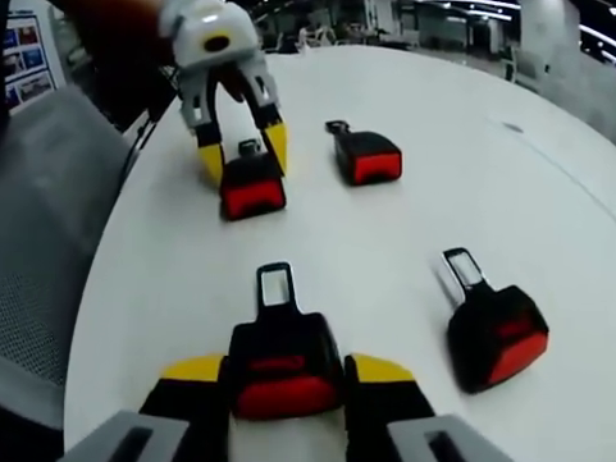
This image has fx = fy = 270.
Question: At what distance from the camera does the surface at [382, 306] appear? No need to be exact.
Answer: about 6 in

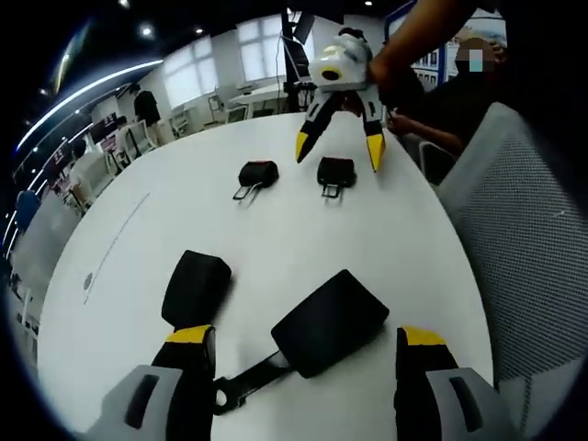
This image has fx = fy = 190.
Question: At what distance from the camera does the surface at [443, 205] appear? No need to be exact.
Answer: about 10 in

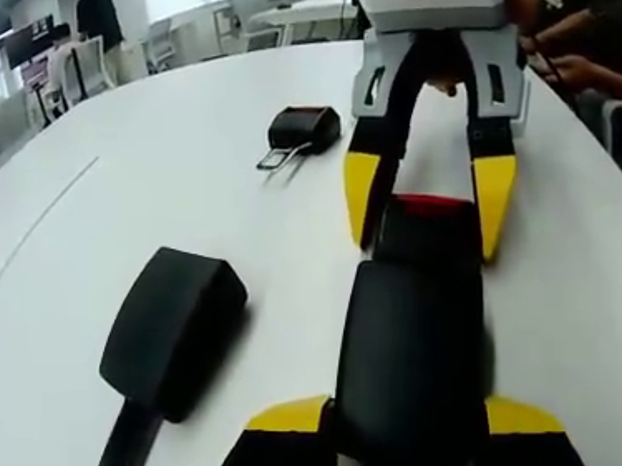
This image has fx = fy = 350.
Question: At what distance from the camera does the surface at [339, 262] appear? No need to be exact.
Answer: about 7 in

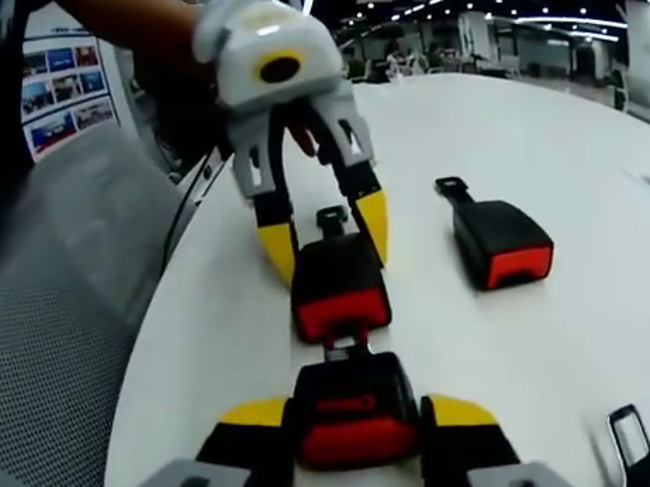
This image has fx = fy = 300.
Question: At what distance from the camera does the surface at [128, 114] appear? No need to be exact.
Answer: about 68 in

